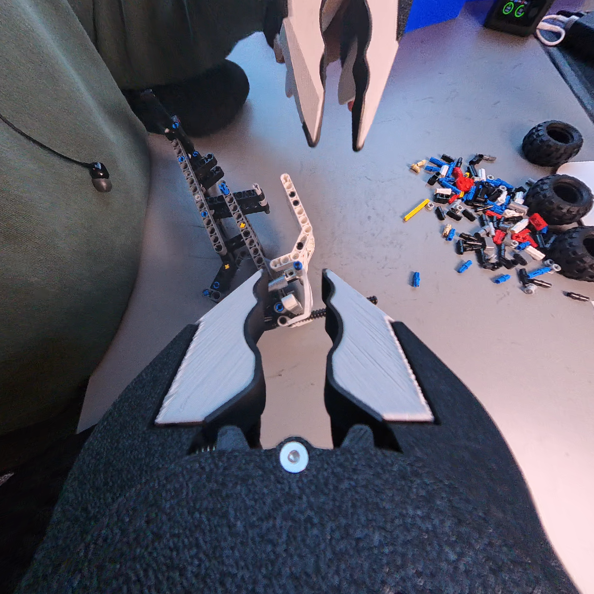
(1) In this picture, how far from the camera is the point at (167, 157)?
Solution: About 30 cm from the camera.
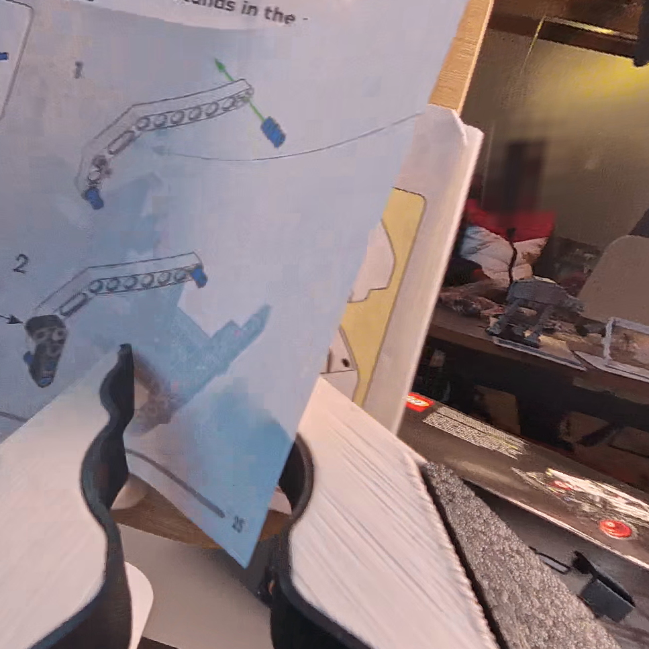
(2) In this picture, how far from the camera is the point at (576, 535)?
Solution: About 26 cm from the camera.
